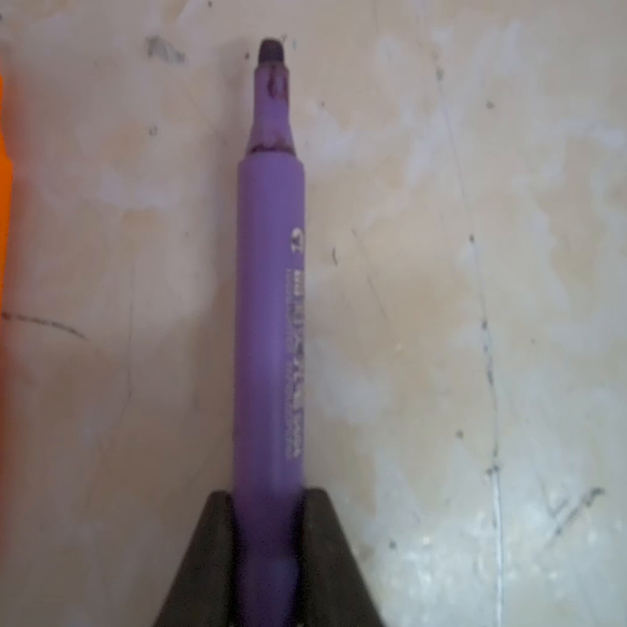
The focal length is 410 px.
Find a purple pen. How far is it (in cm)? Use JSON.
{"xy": [264, 457], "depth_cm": 7.9}
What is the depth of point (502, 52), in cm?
11.1
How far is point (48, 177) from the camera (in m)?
0.105
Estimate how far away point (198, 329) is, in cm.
10.2
